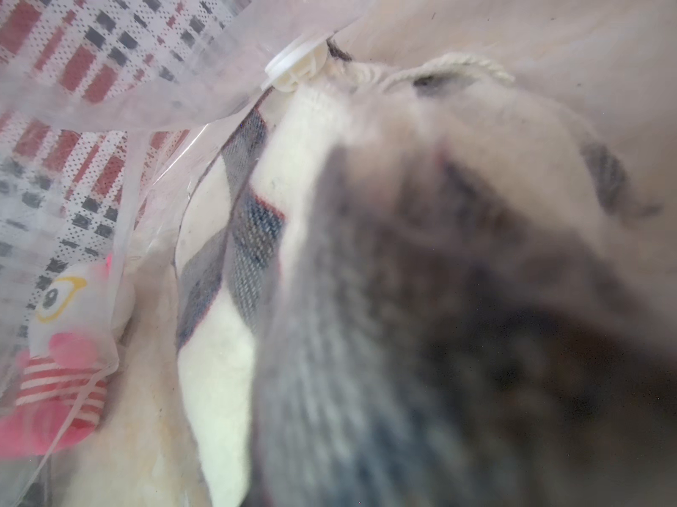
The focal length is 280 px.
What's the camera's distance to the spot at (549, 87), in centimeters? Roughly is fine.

About 15 cm.

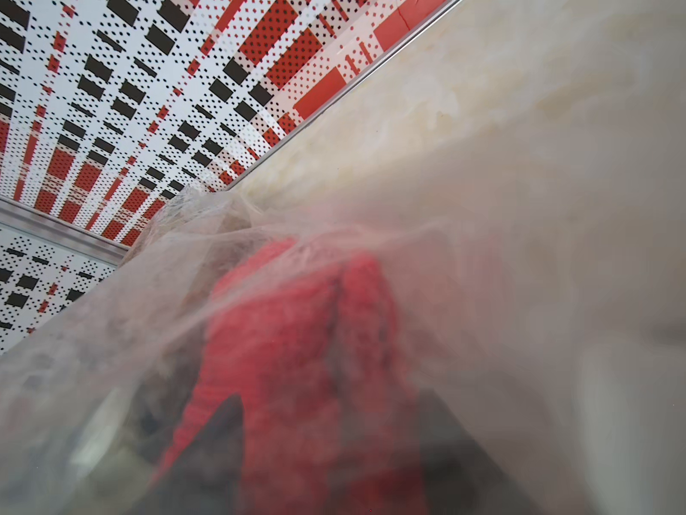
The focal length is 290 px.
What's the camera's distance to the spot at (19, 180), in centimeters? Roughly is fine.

About 43 cm.

